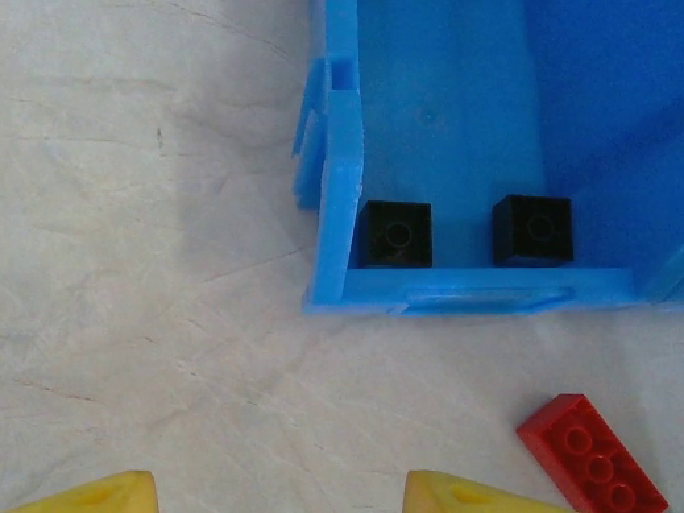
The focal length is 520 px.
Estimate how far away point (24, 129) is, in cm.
27.1
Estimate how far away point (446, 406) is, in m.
0.26
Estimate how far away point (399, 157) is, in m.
0.28
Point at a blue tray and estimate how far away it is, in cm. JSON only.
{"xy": [455, 98], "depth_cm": 28.7}
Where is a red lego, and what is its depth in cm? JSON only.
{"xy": [566, 434], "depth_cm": 24.2}
